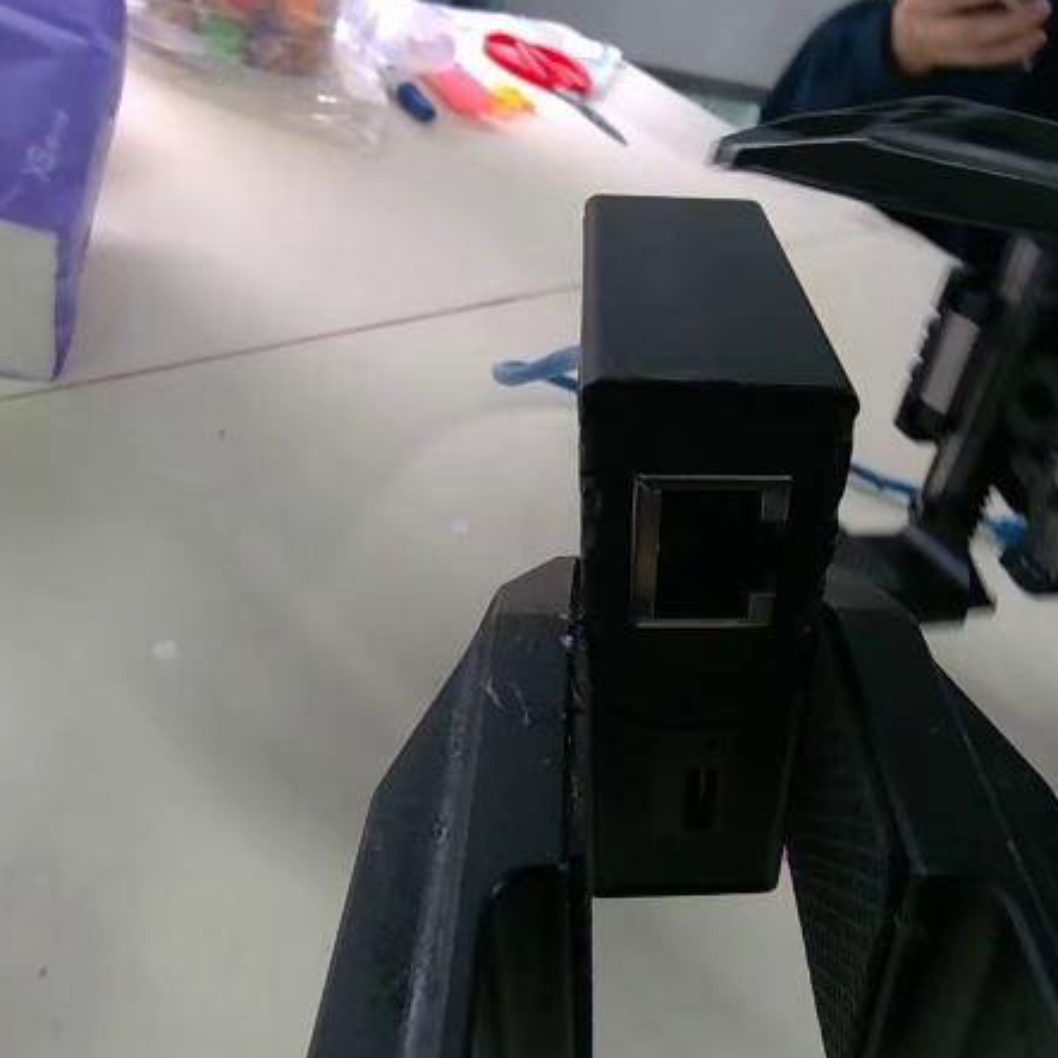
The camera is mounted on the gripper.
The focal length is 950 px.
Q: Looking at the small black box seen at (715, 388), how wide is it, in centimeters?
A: Just about 2.0 cm.
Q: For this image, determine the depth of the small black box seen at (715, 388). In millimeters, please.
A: It's about 72 mm away.
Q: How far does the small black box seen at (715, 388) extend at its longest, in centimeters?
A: 7.3 cm.
